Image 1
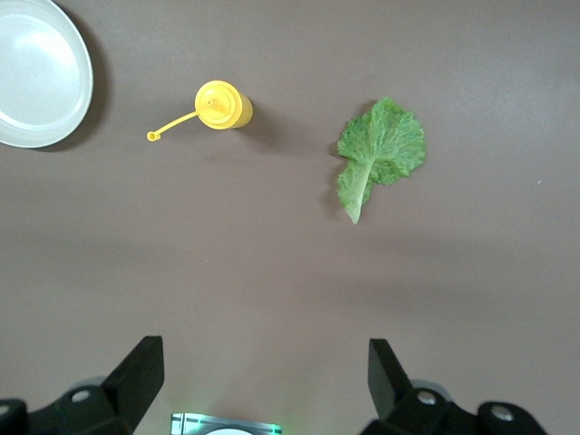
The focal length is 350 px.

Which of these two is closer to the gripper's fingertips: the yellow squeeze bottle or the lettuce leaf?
The yellow squeeze bottle.

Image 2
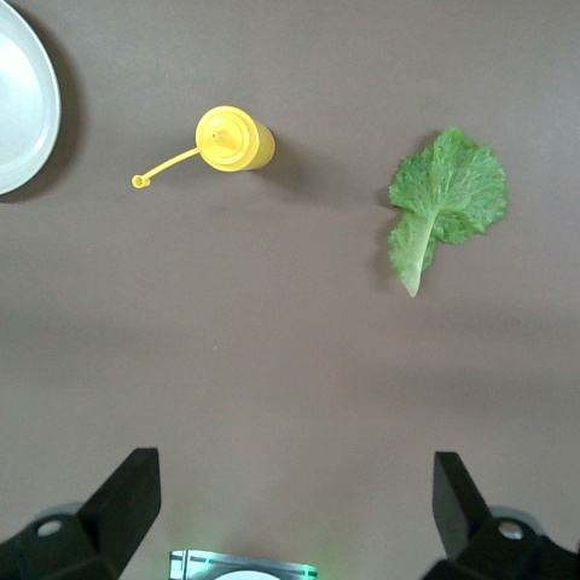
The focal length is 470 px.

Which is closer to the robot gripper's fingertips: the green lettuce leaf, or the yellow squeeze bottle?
The yellow squeeze bottle.

